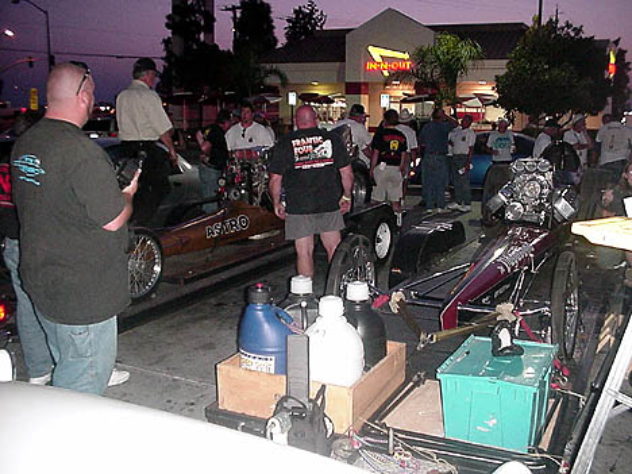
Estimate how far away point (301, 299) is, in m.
4.367
